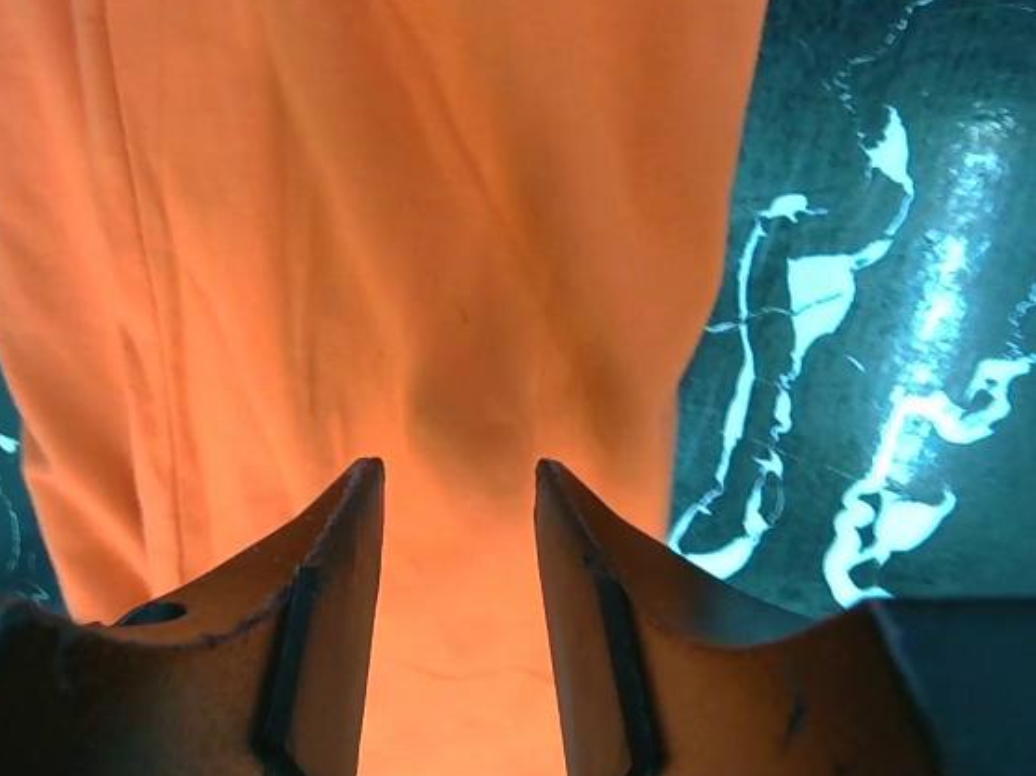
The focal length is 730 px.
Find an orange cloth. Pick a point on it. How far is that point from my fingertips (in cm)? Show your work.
Where the fingertips would meet: pixel (454, 479), depth ≈ 14.9 cm
Orange cloth: pixel (333, 198), depth ≈ 14.5 cm
Ahead = object depth - fingertip depth = 14.5 - 14.9 = -0.4 cm
Right of the fingertips ≈ -2.4 cm
Down from the fingertips ≈ -5.6 cm
Total distance = sqrt(ahead^2 + right^2 + down^2) = sqrt((-0.4)^2 + (-2.4)^2 + (-5.6)^2) = 6.1 cm
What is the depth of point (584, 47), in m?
0.13
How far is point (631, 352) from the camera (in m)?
0.15
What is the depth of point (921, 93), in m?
0.13
